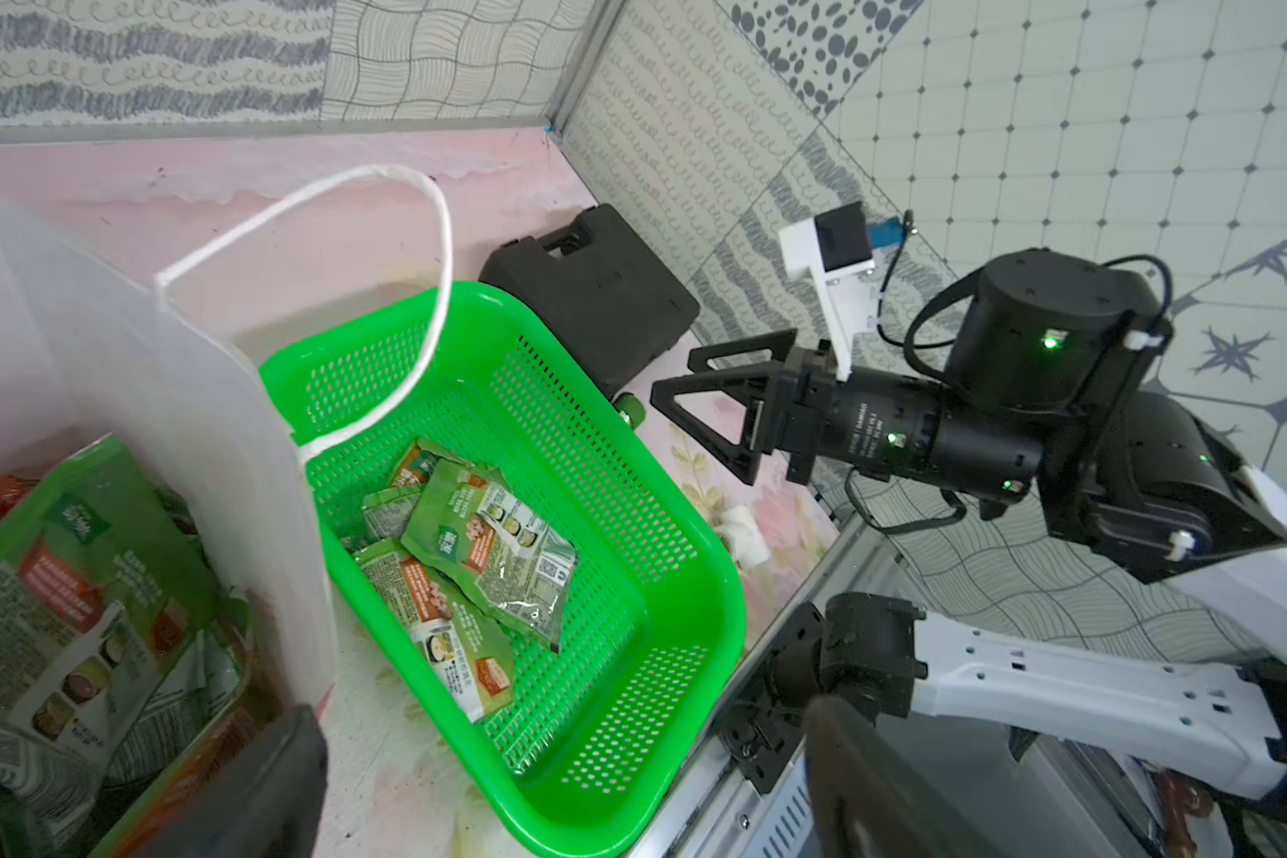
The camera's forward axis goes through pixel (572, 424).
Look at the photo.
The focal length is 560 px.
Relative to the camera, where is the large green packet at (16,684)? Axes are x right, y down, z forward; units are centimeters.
-23.7, 10.8, 24.0

